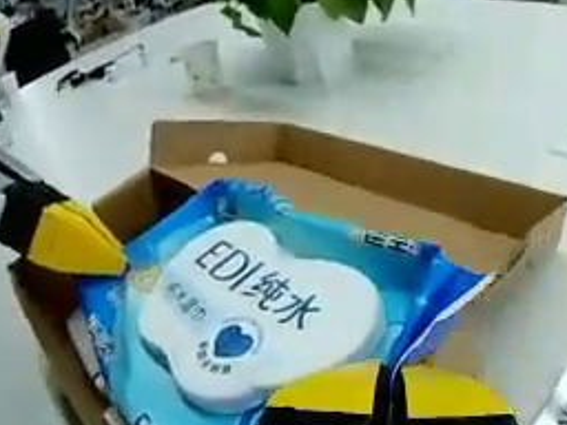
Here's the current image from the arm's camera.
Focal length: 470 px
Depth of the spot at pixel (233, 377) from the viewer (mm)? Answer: The camera is 143 millimetres from the spot at pixel (233, 377).
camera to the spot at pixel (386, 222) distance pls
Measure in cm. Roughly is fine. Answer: I'd say 34 centimetres.
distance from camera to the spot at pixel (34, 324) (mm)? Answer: About 273 millimetres.
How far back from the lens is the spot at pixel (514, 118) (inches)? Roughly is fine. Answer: Somewhere near 19 inches.
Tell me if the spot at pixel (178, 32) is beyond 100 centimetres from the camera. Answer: yep
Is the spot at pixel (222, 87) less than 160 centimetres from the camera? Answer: yep
